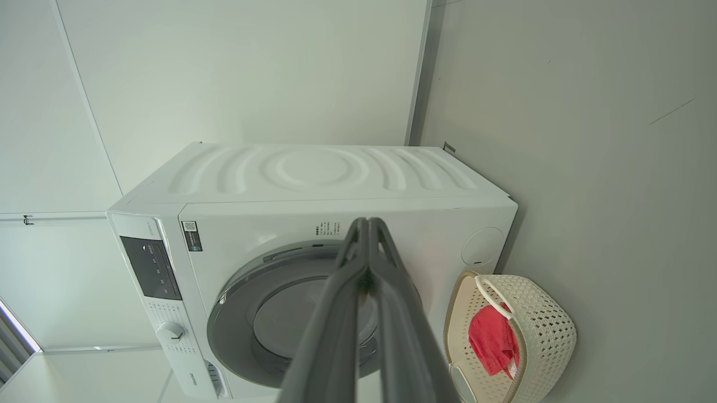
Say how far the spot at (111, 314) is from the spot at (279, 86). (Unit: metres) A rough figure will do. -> 1.26 metres
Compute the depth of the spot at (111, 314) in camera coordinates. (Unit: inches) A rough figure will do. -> 48 inches
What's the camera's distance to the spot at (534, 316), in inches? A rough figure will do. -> 18 inches
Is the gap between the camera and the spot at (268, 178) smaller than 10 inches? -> no
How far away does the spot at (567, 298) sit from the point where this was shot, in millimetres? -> 477 millimetres
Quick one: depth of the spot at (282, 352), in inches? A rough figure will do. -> 27 inches
